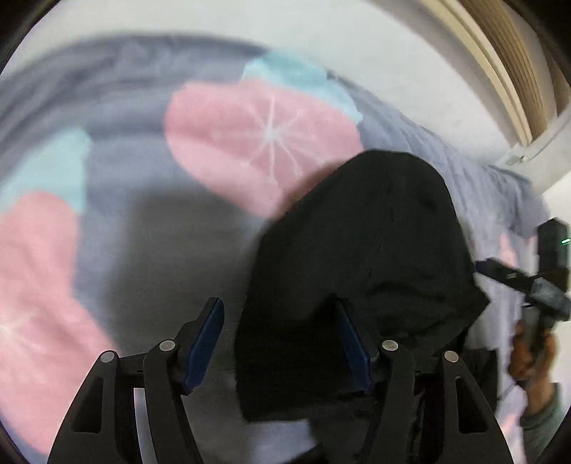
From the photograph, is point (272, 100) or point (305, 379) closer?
point (305, 379)

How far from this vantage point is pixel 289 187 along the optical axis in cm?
19.6

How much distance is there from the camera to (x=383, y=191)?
16.5cm

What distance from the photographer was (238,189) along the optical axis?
178 mm

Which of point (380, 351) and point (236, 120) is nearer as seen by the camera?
point (380, 351)

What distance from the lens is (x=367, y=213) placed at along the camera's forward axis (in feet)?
0.506

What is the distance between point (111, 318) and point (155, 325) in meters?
0.035

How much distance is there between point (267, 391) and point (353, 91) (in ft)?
1.247

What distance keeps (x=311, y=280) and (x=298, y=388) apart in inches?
2.69

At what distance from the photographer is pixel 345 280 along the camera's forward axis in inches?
5.33

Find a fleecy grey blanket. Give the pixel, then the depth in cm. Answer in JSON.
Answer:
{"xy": [150, 221], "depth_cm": 14.4}

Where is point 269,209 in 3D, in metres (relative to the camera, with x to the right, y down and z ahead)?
(-0.009, -0.027, 0.183)

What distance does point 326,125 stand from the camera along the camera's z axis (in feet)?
0.734

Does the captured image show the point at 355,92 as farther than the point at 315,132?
Yes

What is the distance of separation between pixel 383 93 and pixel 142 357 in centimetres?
43.2

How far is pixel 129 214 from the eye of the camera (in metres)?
0.139

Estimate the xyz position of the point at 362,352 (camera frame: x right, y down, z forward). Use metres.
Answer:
(0.032, 0.043, 0.074)

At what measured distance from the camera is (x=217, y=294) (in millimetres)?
145
